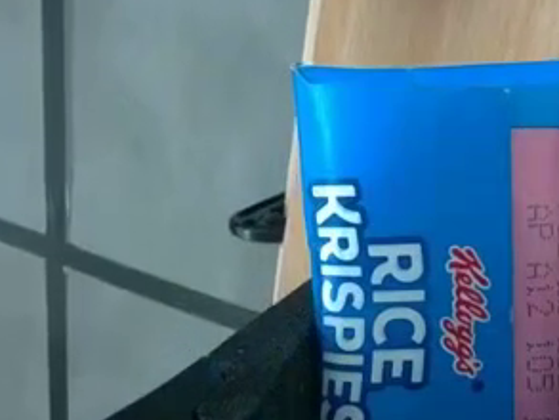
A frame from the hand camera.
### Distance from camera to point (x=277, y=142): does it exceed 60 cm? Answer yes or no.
Yes.

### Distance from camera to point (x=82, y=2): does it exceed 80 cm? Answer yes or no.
Yes.

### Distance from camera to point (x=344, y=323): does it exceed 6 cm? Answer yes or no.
Yes.

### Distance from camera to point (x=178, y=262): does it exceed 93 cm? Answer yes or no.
Yes.

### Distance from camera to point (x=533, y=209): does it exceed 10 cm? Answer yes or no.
No.

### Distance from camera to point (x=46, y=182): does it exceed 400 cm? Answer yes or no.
No.

